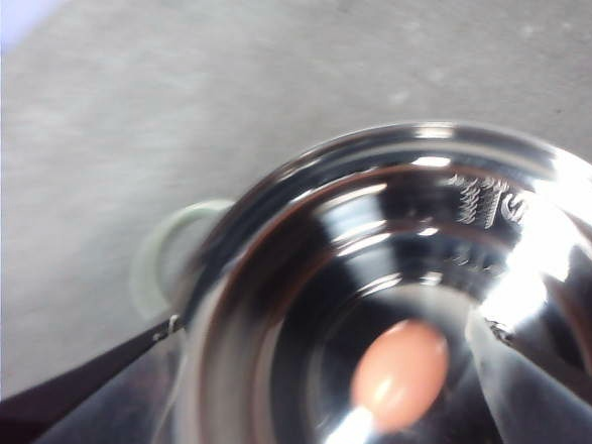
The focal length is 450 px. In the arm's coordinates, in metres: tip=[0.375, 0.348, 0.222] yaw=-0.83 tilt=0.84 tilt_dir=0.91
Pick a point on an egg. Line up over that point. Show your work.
Egg: pixel (400, 371)
Going straight down, the gripper lands at: (369, 386)
Gap right in the picture ~ 0.017 m
Gap up in the picture ~ 0.006 m
Picture right, in the arm's axes = (cos(yaw), sin(yaw)) = (cos(-0.83), sin(-0.83)) = (0.675, -0.738)
Picture up, in the arm's axes = (-sin(yaw), cos(yaw)) = (0.738, 0.675)
Move = gap right * picture right + gap up * picture up = 0.017 * (0.675, -0.738) + 0.006 * (0.738, 0.675) = (0.016, -0.008) m
Goal = tip + move = (0.375, 0.348) + (0.016, -0.008) = (0.391, 0.340) m
Length of the move = sqrt(0.016**2 + (-0.008)**2) = 0.018 m
Already lined up (within 0.02 m)? 0.018 < 0.02, so yes
